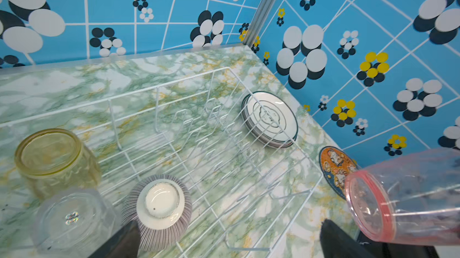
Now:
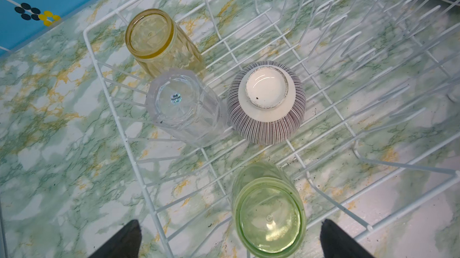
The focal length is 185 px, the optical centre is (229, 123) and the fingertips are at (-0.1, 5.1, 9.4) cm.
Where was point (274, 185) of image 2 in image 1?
out of view
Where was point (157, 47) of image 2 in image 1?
[56, 167]
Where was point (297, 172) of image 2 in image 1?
out of view
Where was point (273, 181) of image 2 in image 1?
out of view
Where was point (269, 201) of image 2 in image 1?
out of view
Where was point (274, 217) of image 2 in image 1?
out of view
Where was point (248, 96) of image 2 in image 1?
[146, 207]
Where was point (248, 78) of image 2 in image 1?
[148, 192]
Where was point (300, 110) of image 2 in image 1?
[187, 215]
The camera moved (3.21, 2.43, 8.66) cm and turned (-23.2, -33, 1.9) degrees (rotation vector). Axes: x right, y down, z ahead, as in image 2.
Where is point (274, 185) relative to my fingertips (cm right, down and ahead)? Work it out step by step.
Match in image 1: out of view, so can't triangulate
Estimated depth ~ 16.6 cm
Right of the camera ~ 4.1 cm
Down from the camera ~ 5.2 cm
Offset = (right, down, depth) - fingertips = (4.1, 5.2, 16.6) - (-0.1, 5.1, 9.4) = (4.2, 0.1, 7.2) cm
If I closed now, would that point be between the fingertips? no
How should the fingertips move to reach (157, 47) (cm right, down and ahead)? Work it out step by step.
Match in image 1: (56, 167)
Lens distortion: small, but non-square pixels can throw off triangulation
Estimated depth ~ 21.4 cm
Right of the camera ~ -8.3 cm
Down from the camera ~ -8.3 cm
Offset = (right, down, depth) - fingertips = (-8.3, -8.3, 21.4) - (-0.1, 5.1, 9.4) = (-8.2, -13.4, 12.0) cm
If I closed now, would that point be between the fingertips? no
